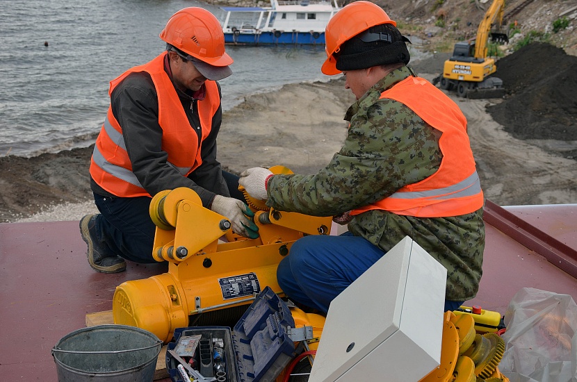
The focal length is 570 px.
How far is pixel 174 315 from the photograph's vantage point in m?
2.66

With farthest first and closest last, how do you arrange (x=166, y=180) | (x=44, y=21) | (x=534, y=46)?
1. (x=44, y=21)
2. (x=534, y=46)
3. (x=166, y=180)

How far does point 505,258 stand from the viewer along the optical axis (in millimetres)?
4078

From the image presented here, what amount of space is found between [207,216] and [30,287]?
1343mm

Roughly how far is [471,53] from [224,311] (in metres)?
14.4

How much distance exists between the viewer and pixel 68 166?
380 inches

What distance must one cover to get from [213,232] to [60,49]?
21701 millimetres

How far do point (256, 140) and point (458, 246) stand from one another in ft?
34.1

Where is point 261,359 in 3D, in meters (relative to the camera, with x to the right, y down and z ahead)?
(-0.11, 0.69, 2.35)

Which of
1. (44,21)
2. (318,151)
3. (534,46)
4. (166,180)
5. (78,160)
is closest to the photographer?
(166,180)

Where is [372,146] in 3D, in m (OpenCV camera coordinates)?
(0.35, -0.18, 2.39)

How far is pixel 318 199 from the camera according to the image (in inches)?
99.9

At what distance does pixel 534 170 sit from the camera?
10547 millimetres

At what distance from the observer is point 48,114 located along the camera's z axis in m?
13.9

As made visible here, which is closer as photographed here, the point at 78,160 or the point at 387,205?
the point at 387,205

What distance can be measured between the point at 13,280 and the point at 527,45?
17.6 metres

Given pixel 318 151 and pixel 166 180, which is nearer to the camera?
pixel 166 180

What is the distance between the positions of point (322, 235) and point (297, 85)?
17.2 m

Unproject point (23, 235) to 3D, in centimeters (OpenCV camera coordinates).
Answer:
(-182, 30, 395)

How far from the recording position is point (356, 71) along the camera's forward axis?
2.61m

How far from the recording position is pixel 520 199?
30.7ft

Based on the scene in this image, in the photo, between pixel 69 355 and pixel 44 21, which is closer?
pixel 69 355

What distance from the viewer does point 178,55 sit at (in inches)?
122
